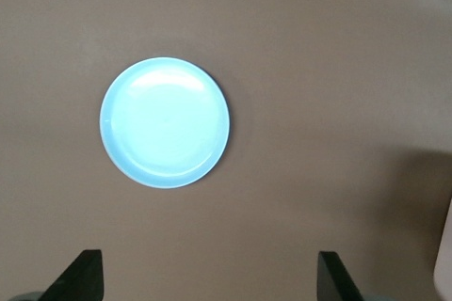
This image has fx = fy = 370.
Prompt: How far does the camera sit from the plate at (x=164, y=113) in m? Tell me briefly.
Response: Somewhere near 0.527 m.

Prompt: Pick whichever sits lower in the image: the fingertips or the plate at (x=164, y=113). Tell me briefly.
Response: The fingertips are lower in the image.

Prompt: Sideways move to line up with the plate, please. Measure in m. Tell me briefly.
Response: Approximately 0.089 m left.

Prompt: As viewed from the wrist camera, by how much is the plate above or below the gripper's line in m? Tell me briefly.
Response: Target offset 0.060 m up.

